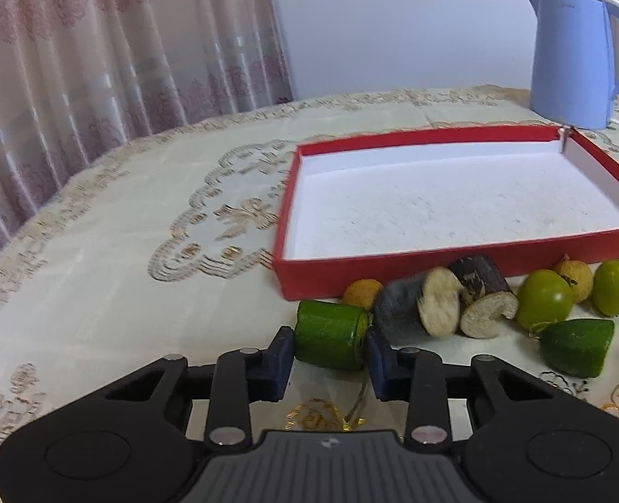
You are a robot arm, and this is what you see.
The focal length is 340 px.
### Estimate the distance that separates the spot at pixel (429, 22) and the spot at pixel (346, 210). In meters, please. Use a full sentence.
The real-world distance between the spot at pixel (429, 22) and the spot at pixel (346, 210) is approximately 1.056 m.

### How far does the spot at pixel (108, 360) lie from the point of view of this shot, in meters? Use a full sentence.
The range from the camera to the spot at pixel (108, 360) is 0.201 m.

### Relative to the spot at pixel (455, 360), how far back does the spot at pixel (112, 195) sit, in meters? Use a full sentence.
Behind the spot at pixel (455, 360), at a greater camera distance, sits the spot at pixel (112, 195), by 0.281 m.

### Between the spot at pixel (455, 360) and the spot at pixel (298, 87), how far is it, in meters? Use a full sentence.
The spot at pixel (298, 87) and the spot at pixel (455, 360) sit about 1.360 m from each other.

